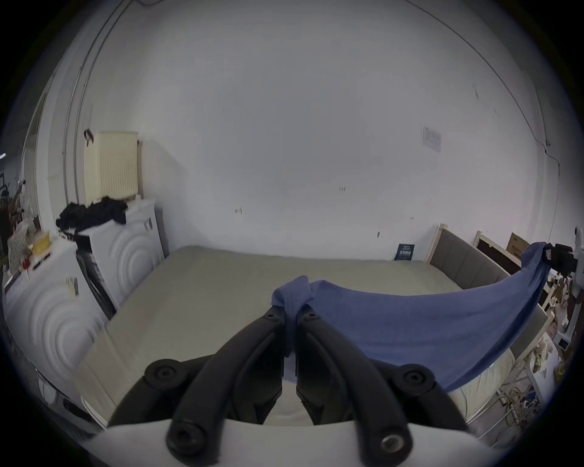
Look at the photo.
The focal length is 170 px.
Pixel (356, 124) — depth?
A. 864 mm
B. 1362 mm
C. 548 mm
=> A
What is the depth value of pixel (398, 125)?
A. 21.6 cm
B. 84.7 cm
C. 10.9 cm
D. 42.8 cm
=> B
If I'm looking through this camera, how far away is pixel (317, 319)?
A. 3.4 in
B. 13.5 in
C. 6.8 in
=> A
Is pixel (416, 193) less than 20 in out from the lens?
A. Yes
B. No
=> B
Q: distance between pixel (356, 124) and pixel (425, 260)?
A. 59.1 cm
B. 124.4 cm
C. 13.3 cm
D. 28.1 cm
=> B
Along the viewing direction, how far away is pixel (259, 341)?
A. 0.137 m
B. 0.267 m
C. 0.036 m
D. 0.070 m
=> D
